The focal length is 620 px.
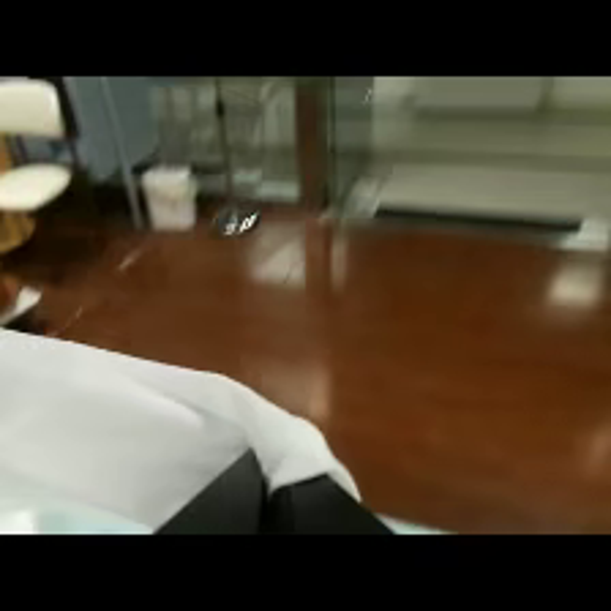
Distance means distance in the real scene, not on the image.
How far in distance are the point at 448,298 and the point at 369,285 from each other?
0.962 feet

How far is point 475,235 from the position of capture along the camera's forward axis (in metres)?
2.53

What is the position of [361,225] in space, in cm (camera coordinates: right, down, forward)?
(41.5, -49.5, 269.9)

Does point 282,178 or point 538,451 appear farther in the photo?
point 282,178

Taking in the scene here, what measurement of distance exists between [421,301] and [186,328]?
2.742 feet

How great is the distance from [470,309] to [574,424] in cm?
58.2

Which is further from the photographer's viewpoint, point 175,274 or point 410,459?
point 175,274

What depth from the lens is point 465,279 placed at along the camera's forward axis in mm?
2288

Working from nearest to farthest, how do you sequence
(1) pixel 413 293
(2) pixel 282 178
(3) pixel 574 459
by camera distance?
(3) pixel 574 459, (1) pixel 413 293, (2) pixel 282 178

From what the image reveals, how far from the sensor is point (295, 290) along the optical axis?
2351 mm

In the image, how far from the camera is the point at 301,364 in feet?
6.54

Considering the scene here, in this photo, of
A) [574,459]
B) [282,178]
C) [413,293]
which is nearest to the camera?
[574,459]

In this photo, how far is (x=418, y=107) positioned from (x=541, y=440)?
1806 millimetres

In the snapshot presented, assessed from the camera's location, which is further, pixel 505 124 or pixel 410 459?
pixel 505 124

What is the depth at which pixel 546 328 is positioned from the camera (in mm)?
2022

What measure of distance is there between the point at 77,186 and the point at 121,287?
0.81 metres

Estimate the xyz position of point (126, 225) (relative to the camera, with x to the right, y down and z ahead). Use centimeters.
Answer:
(-64.3, -53.2, 290.2)

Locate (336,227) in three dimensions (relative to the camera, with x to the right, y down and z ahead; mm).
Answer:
(310, -484, 2704)

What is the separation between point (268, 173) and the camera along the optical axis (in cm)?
311.0

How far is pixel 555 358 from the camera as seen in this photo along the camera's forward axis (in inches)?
74.91

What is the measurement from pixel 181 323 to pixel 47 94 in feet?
3.13

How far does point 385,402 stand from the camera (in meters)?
1.81

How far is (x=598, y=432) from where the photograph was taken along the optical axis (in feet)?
5.40
